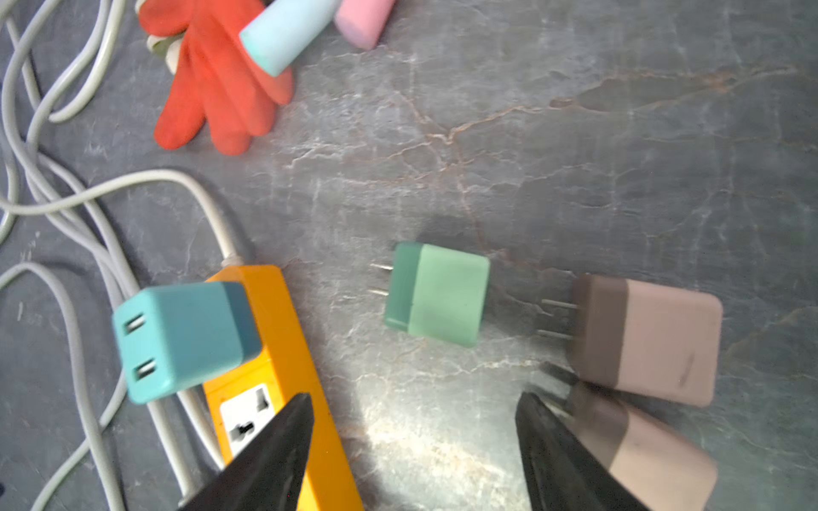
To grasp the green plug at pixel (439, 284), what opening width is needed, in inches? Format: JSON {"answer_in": 1.8}
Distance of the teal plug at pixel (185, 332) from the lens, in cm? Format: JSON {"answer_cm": 12.2}
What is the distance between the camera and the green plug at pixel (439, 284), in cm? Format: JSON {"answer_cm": 13.4}
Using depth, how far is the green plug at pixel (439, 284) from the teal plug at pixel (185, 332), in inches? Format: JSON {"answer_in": 4.4}
